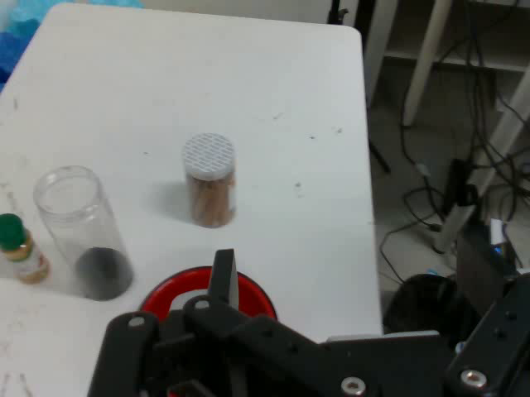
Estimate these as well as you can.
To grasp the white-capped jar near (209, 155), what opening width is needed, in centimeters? 5.9 centimeters
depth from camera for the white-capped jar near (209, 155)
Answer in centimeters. 59.5 centimeters
